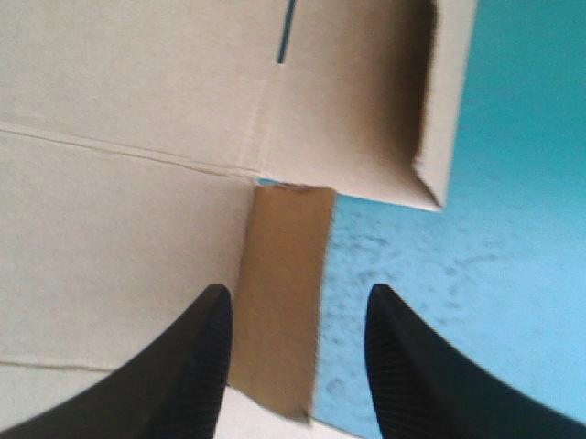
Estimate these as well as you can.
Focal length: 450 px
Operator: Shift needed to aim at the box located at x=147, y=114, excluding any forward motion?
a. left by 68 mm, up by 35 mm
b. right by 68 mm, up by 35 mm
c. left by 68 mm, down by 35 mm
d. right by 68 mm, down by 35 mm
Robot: a.
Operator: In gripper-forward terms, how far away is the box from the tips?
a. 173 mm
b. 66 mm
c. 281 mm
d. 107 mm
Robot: d.
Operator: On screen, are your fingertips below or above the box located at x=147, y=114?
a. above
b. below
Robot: b.
